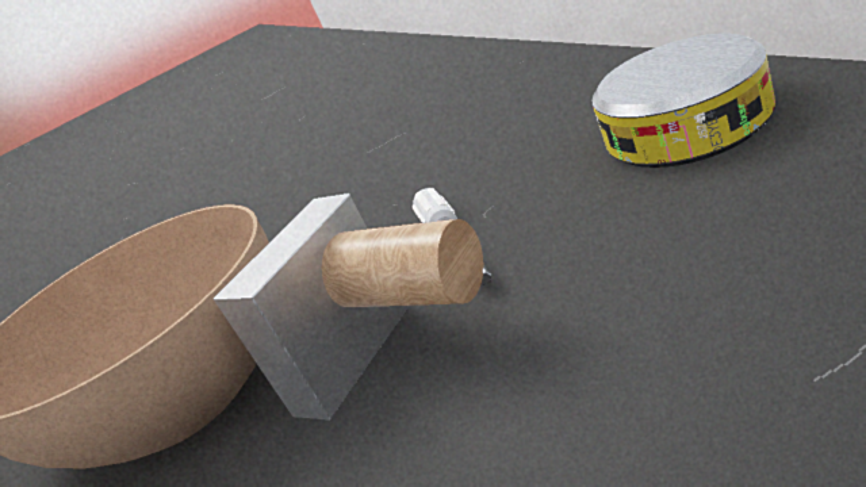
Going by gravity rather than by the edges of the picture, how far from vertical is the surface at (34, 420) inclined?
2 deg
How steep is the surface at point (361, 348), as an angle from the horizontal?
90 deg
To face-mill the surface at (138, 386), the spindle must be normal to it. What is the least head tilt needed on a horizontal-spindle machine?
8 deg
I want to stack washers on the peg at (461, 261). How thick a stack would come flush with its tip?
5.8 cm
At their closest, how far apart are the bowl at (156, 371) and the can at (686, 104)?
17.6 cm
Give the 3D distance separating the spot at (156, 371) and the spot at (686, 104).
25.3 cm
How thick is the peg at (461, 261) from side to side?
3.2 cm
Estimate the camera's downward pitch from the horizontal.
26 deg
